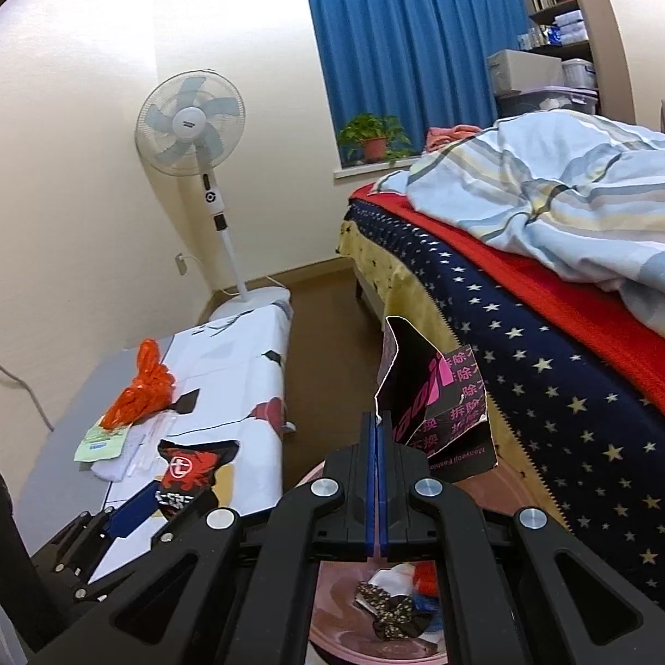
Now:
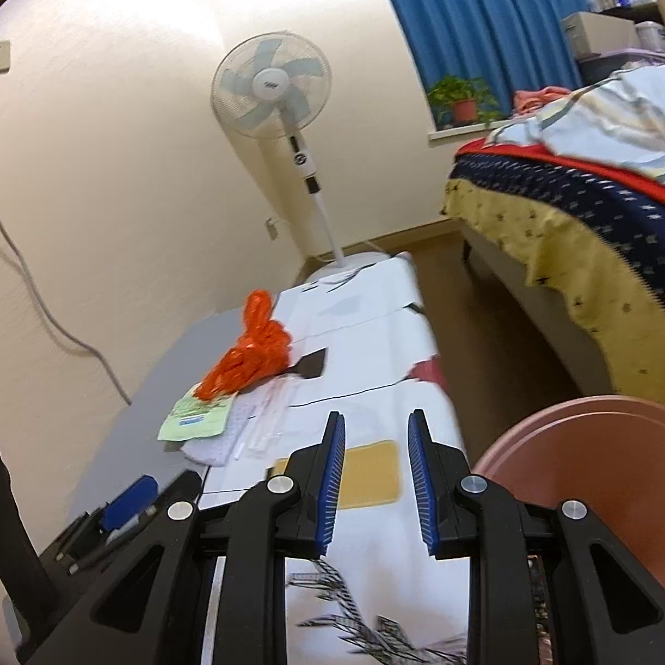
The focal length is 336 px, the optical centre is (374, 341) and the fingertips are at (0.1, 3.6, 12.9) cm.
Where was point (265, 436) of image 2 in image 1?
[149, 458]
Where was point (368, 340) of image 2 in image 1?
[230, 383]
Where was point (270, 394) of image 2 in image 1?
[154, 426]
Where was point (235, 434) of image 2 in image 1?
[129, 457]
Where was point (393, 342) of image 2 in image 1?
[248, 385]
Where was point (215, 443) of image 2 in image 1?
[114, 463]
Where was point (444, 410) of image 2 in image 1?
[270, 443]
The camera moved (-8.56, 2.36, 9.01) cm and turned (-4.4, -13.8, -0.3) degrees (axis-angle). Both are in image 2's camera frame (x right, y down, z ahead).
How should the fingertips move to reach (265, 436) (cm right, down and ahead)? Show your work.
In image 1: (149, 458)
Lens distortion: too large to triangulate
Depth ≈ 30.7 cm
Right of the camera ≈ -10.7 cm
Down from the camera ≈ 9.2 cm
Offset = (right, down, depth) − fingertips = (-10.7, 9.2, 30.7) − (0.1, 3.6, 12.9) = (-10.8, 5.6, 17.8) cm
Is that point where the fingertips would close? no
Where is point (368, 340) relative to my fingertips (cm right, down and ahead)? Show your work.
In image 1: (230, 383)
Lens distortion: too large to triangulate
Depth ≈ 39.2 cm
Right of the camera = (x − centre x) × depth ÷ focal length = (368 − 374) × 39.2 ÷ 336 = -0.7 cm
Down from the camera = (y − centre y) × depth ÷ focal length = (340 − 341) × 39.2 ÷ 336 = -0.1 cm
Offset = (right, down, depth) − fingertips = (-0.7, -0.1, 39.2) − (0.1, 3.6, 12.9) = (-0.8, -3.7, 26.3) cm
Is that point where the fingertips would close? no
